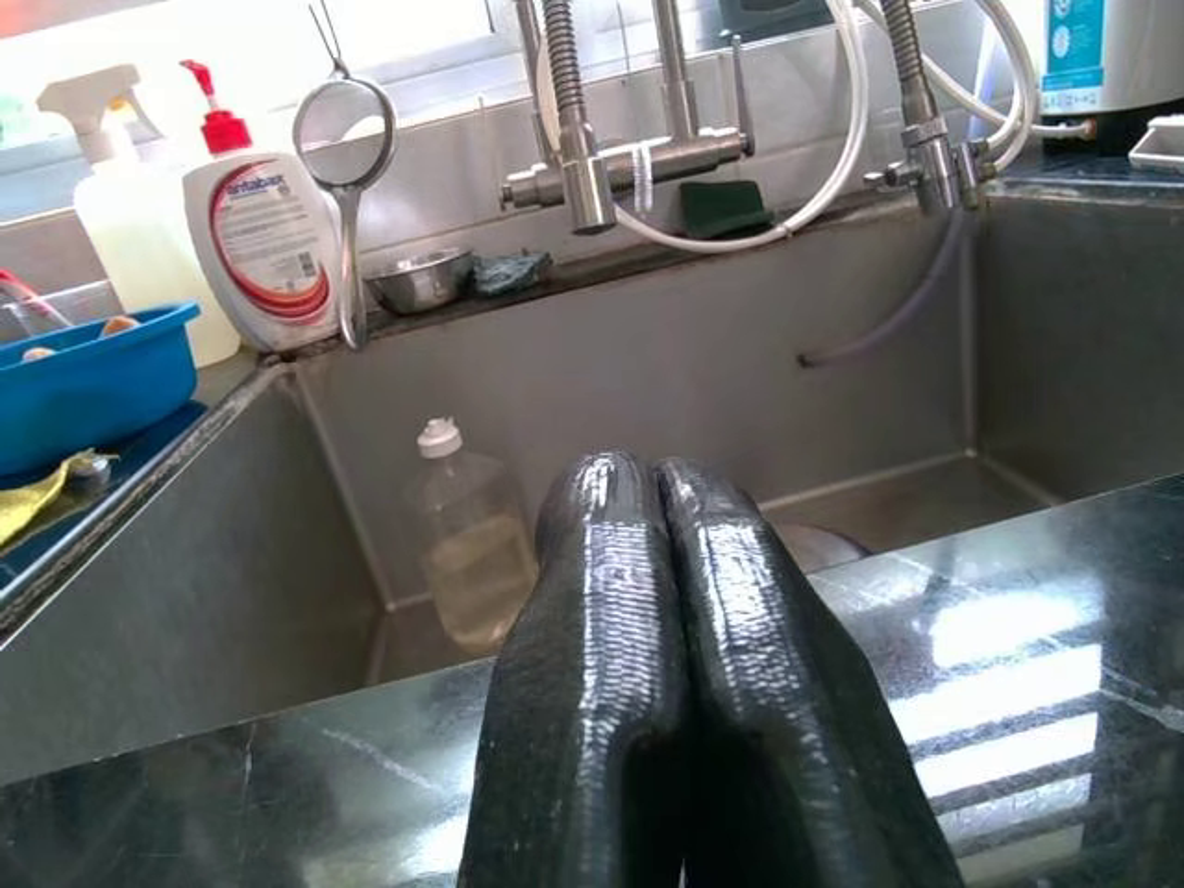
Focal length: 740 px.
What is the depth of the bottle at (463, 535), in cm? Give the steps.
Real span: about 7.5 cm
Edges: (422, 547), (522, 518)
Apparent span = sqrt((522 - 422)^2 + (547 - 518)^2) = 104 px
Depth = focal length * real span / apparent span = 740 * 7.5 / 104 = 53.4 cm
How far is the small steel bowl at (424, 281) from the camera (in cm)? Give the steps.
Real span: about 7.4 cm
Edges: (376, 296), (472, 268)
Apparent span = sqrt((472 - 376)^2 + (296 - 268)^2) = 100 px
Depth = focal length * real span / apparent span = 740 * 7.4 / 100 = 54.8 cm
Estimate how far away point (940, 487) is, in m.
0.604
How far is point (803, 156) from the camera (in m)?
0.581
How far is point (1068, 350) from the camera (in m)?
0.481
